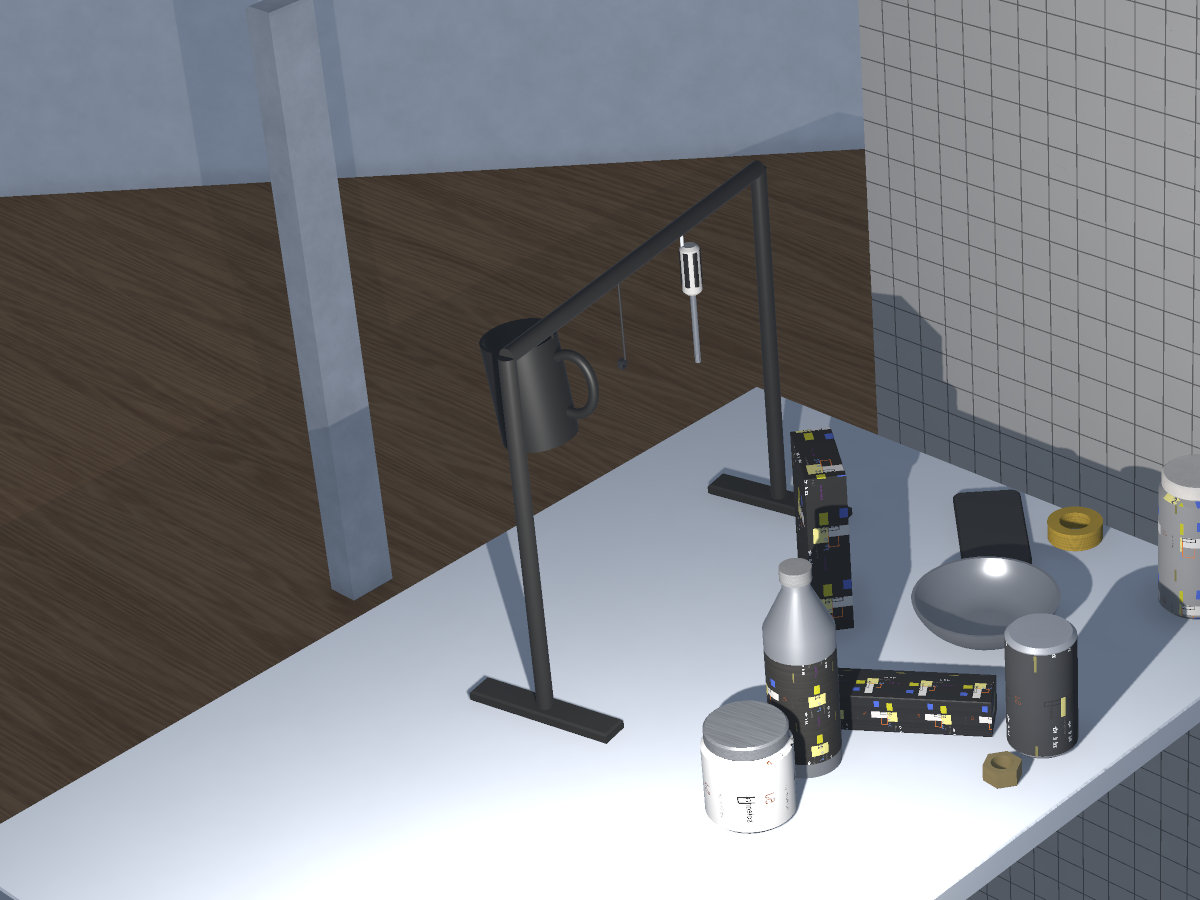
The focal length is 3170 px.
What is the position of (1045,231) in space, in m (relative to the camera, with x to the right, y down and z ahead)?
(0.485, -0.238, 3.454)

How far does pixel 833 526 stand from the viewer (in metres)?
3.077

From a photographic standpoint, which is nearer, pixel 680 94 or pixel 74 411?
pixel 74 411

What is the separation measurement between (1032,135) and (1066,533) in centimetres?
46.3

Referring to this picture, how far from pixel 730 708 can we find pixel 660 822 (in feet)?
0.408

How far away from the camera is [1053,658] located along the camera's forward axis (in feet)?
9.399

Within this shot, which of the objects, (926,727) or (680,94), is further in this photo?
(680,94)

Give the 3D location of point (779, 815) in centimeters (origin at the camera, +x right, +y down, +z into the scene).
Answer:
(16.2, 32.9, 285.5)

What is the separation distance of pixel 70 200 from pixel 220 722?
3302mm

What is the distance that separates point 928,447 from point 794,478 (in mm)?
626

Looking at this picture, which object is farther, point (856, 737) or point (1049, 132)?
point (1049, 132)

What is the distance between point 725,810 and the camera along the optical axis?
285.1 centimetres

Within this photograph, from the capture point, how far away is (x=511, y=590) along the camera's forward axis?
325.1cm

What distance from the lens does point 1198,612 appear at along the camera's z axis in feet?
10.136

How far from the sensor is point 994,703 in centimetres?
297.1

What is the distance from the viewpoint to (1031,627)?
9.496 ft

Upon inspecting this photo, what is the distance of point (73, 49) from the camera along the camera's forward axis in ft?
20.033
